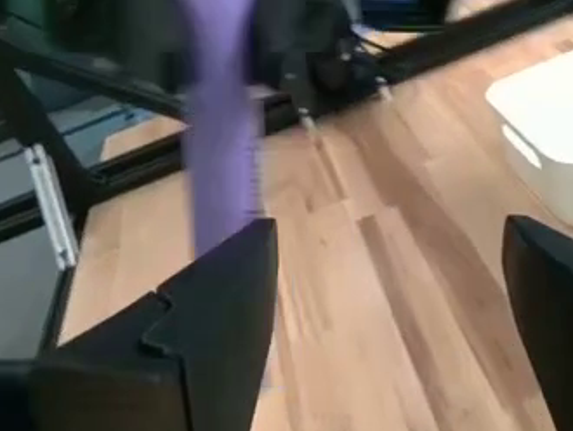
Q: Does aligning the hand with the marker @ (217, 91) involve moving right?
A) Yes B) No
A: B
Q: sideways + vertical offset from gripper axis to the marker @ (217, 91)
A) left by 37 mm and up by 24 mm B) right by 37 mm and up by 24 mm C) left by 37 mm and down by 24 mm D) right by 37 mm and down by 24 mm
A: A
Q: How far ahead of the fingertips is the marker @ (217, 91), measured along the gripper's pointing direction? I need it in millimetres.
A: 19 mm
